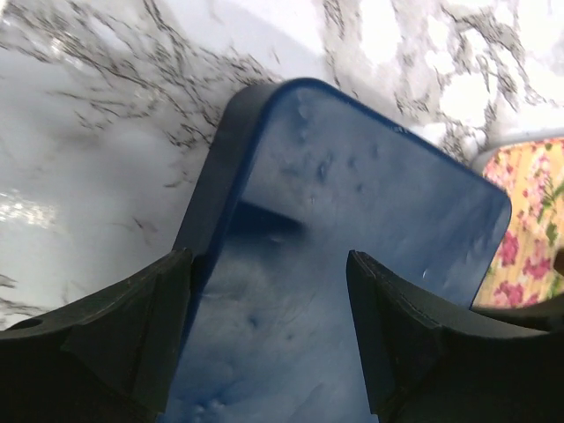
I need the approach-axis distance from the fingertips to the floral cloth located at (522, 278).
[A] 11 cm
[B] 19 cm
[C] 6 cm
[D] 4 cm
A

In which lateral direction, left or right, does the floral cloth sit relative to the gripper?
[A] left
[B] right
B

